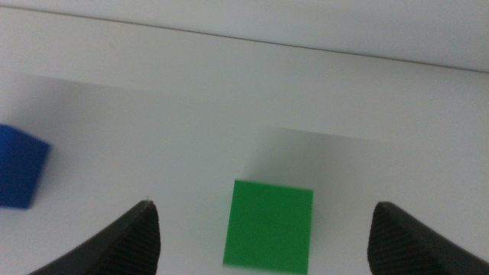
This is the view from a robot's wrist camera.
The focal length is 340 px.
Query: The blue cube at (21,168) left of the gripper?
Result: yes
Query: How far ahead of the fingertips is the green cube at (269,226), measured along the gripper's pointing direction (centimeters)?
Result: 8.1
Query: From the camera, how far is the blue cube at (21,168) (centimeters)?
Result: 23.9
